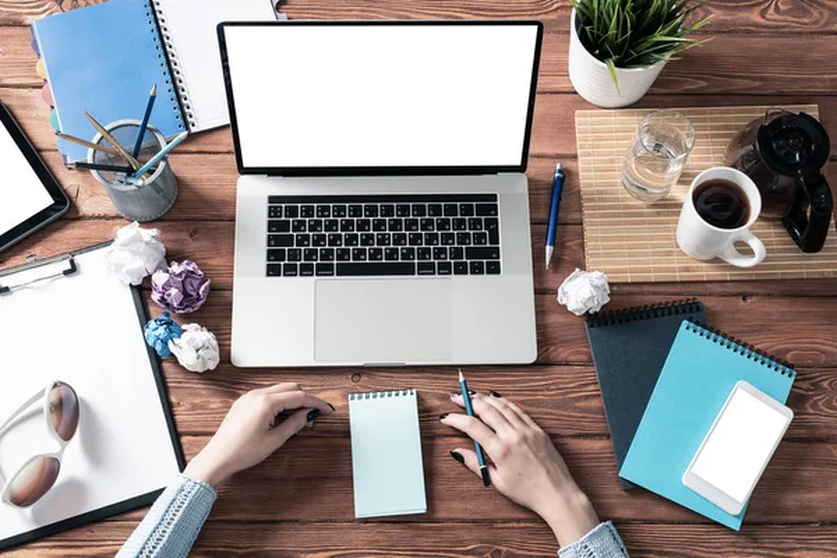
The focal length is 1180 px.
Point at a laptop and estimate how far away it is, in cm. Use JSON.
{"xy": [382, 191], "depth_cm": 139.9}
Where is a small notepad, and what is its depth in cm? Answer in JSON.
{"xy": [387, 454], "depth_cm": 133.8}
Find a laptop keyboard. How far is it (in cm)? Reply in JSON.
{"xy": [384, 236], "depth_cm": 139.0}
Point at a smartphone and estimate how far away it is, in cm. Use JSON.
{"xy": [738, 448], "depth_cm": 132.1}
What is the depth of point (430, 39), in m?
1.26
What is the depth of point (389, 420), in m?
1.35
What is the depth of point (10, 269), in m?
1.38
